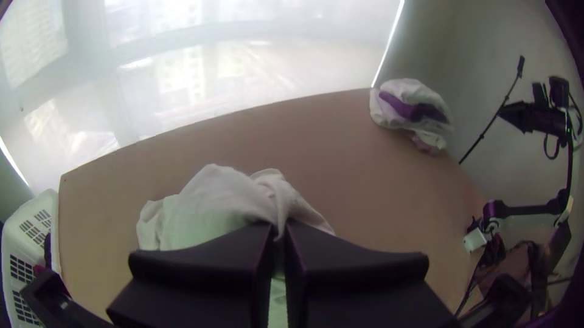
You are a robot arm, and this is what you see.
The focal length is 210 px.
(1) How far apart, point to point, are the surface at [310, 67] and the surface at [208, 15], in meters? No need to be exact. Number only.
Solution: 0.48
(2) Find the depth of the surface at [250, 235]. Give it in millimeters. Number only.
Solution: 75
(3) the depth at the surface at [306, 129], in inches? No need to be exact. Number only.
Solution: 22
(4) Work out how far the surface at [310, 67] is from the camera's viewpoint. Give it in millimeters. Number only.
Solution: 812
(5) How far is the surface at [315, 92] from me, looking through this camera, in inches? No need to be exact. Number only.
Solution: 37
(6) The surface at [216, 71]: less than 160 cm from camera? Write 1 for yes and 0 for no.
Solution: 1
